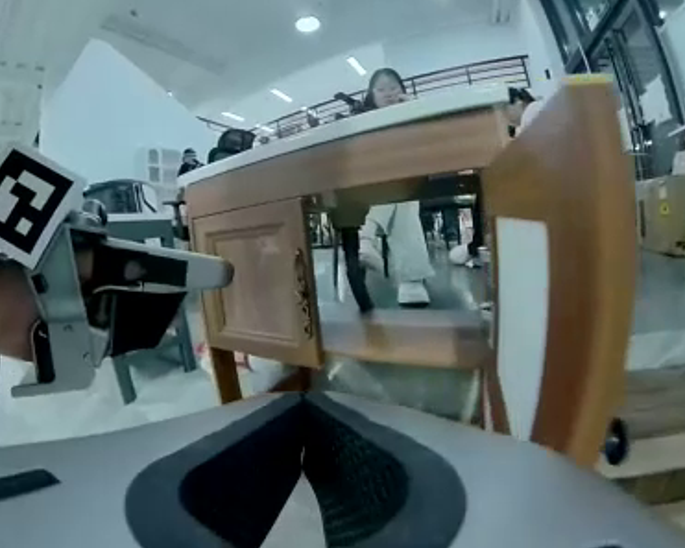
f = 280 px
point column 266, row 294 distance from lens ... 47.0 centimeters
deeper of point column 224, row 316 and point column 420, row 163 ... point column 224, row 316
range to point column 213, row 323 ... 53.2 centimeters
